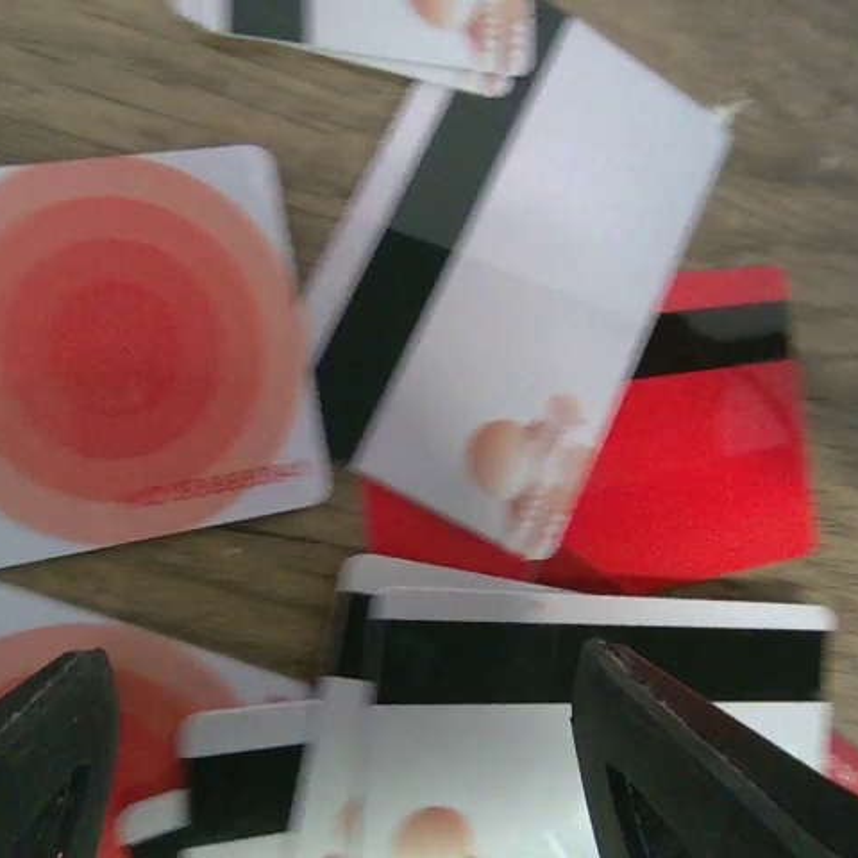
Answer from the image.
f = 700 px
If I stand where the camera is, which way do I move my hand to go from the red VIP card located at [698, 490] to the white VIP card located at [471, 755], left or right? Left
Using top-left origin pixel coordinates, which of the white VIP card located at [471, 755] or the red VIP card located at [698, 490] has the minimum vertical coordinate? The red VIP card
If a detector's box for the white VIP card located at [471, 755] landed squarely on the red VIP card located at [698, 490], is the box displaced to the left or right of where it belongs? Right
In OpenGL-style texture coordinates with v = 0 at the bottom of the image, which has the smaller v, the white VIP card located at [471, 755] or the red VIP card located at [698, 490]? The white VIP card
